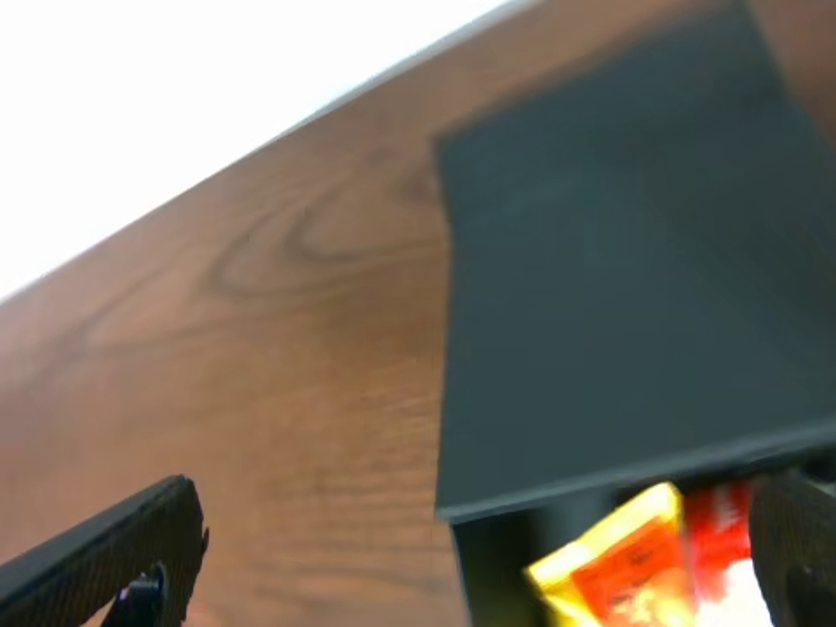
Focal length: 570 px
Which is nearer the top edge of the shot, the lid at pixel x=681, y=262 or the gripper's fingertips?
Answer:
the lid at pixel x=681, y=262
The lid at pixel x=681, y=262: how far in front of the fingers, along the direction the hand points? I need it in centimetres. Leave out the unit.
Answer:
16.0
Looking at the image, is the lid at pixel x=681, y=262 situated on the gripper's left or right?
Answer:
right
